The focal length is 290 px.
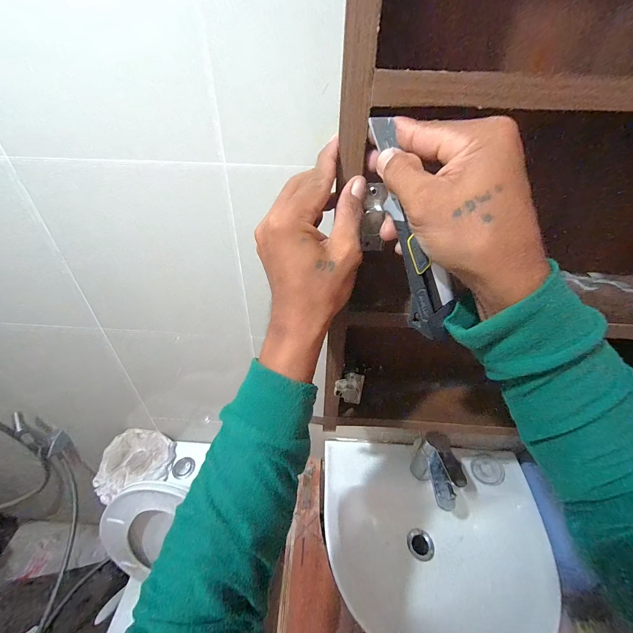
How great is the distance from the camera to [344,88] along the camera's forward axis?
8.38 inches

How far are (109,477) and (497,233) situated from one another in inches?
36.00

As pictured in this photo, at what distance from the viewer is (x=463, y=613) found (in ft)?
1.745

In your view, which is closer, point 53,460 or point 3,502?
point 53,460

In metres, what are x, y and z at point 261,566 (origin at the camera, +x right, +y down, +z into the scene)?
(-0.039, 0.177, 0.203)

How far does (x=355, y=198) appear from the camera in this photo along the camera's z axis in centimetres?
23.9

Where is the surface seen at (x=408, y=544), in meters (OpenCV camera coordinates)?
(0.213, 0.528, 0.663)

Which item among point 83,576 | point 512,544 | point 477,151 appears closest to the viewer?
point 477,151

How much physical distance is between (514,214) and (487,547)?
0.778 meters

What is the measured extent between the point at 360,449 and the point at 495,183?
0.687m

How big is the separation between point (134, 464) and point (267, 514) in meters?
0.717

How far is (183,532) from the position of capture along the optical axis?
204 mm

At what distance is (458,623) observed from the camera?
0.512m

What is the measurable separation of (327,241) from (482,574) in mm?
780

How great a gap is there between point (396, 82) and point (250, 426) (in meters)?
0.276

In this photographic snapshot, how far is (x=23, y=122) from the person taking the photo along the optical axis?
0.666m

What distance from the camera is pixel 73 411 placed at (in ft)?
2.782

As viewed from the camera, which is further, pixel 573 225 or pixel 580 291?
pixel 573 225

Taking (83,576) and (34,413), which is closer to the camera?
(34,413)

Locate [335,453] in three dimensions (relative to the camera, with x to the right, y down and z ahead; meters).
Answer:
(0.046, 0.337, 0.709)

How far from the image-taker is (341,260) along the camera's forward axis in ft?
0.735

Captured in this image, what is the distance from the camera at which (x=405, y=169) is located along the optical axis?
19.5cm

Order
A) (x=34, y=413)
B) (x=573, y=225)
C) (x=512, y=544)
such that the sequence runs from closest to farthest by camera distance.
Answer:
(x=573, y=225)
(x=512, y=544)
(x=34, y=413)
